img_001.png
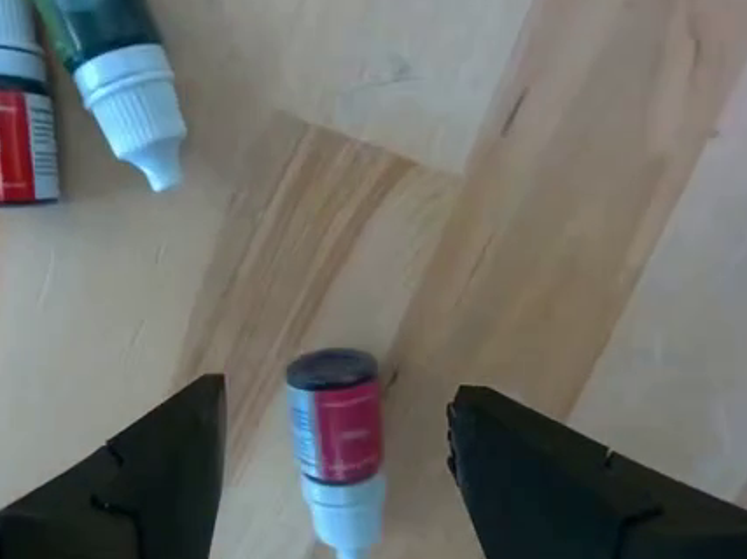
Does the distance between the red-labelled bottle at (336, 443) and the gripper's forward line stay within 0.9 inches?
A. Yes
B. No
A

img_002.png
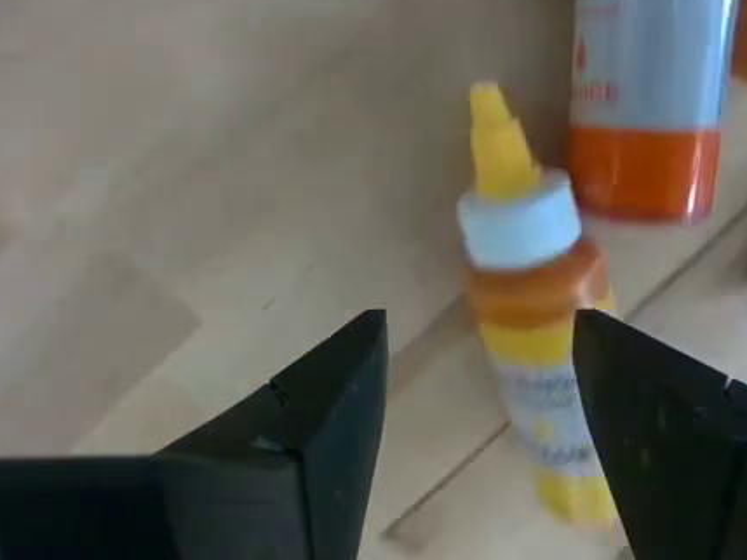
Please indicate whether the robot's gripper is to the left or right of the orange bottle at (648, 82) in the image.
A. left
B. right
A

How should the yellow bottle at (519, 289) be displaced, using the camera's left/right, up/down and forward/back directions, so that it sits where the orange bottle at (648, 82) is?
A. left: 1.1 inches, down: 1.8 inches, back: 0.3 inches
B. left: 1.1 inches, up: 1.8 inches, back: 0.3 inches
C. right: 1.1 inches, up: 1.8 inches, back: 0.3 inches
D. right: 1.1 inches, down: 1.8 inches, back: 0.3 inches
C

